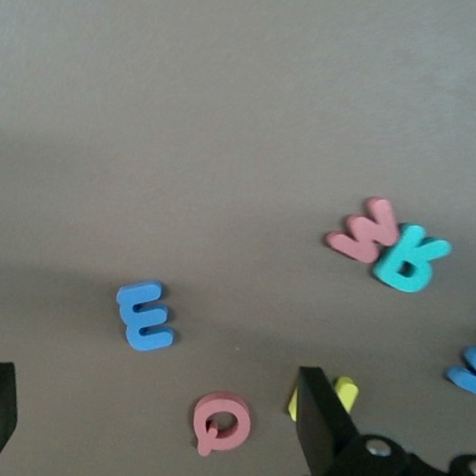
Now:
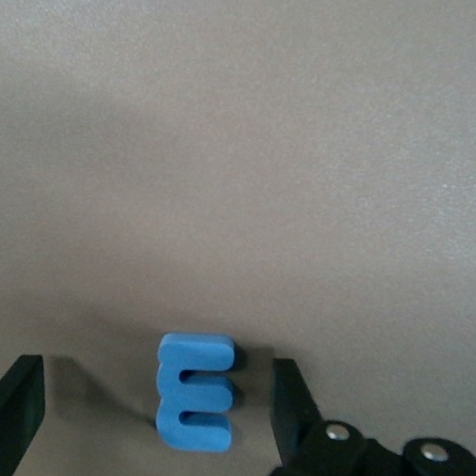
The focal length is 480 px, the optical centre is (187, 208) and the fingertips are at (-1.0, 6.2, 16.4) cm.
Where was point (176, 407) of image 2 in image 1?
[136, 327]
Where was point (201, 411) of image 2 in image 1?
[150, 325]
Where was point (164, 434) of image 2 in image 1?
[132, 343]
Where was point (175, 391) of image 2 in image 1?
[133, 318]
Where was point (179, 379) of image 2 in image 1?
[133, 310]
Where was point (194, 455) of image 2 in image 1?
[152, 352]
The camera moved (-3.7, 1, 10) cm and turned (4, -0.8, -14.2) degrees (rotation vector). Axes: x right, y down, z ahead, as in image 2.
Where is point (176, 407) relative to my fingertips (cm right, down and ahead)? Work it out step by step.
Match in image 1: (136, 327)
Lens distortion: small
Corrected for the turn = (136, 327) rotated by (-4, 0.8, 14.2) degrees = (110, 347)
Shift in x = 110 - 176 = -66 px
Pixels from centre = 110 - 187 = -77 px
Depth = (focal length · move right - pixels from centre · move ahead) / shift = (480 · (-3.7) - (-77) · 10) / (-66) = (-1776 - (-770)) / (-66) = -1006 / (-66) = 15.2 cm
Right of the camera = (x - centre x) · depth / focal length = (176 - 187) · 15.2 / 480 = -0.3 cm
Down from the camera = (y - centre y) · depth / focal length = (407 - 208) · 15.2 / 480 = 6.3 cm
From the fingertips = (right, down, depth) - fingertips = (-0.3, 6.3, 15.2) - (-1.0, 6.2, 16.4) = (0.7, 0.1, -1.2) cm
Would the fingertips close on that exact spot? yes
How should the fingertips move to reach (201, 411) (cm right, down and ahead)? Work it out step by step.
Match in image 1: (150, 325)
Lens distortion: small
Corrected for the turn = (150, 325) rotated by (-4, 0.8, 14.2) degrees = (124, 348)
Shift in x = 124 - 201 = -77 px
Pixels from centre = 124 - 187 = -63 px
Depth = (focal length · move right - pixels from centre · move ahead) / shift = (480 · (-3.7) - (-63) · 10) / (-77) = (-1776 - (-630)) / (-77) = -1146 / (-77) = 14.9 cm
Right of the camera = (x - centre x) · depth / focal length = (201 - 187) · 14.9 / 480 = 0.4 cm
Down from the camera = (y - centre y) · depth / focal length = (411 - 208) · 14.9 / 480 = 6.3 cm
From the fingertips = (right, down, depth) - fingertips = (0.4, 6.3, 14.9) - (-1.0, 6.2, 16.4) = (1.4, 0.1, -1.5) cm
Would the fingertips close on that exact spot? yes
